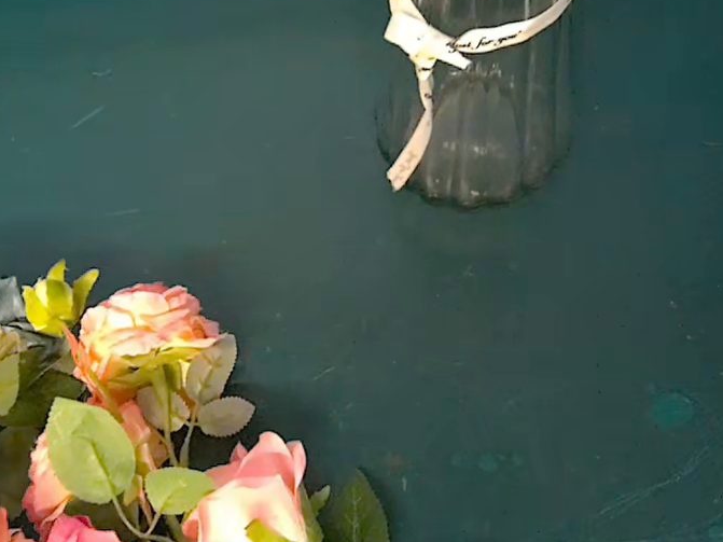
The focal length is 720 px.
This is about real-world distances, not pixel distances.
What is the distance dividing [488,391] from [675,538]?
0.327 feet

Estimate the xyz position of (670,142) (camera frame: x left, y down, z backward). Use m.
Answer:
(-0.161, -0.062, -0.427)

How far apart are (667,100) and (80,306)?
33.8 cm

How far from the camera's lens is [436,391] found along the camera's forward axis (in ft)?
1.23

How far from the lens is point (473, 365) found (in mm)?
380

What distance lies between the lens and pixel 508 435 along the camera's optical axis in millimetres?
364

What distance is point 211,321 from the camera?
400 mm

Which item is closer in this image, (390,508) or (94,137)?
(390,508)

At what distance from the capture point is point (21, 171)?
455mm

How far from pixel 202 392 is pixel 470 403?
13.6 centimetres

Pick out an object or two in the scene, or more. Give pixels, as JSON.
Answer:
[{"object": "empty clear glass vase", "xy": [481, 8]}]

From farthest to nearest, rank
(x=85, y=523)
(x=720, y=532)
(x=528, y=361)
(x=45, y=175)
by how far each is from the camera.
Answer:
(x=45, y=175) → (x=528, y=361) → (x=720, y=532) → (x=85, y=523)

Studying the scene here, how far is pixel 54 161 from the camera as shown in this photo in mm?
456

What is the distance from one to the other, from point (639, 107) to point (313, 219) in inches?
7.40

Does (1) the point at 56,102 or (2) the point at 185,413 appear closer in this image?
(2) the point at 185,413

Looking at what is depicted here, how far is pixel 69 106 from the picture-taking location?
18.70 inches

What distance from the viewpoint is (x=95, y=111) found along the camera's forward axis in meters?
0.47

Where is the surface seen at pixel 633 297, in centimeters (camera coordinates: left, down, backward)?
(-13.3, 1.4, -39.1)
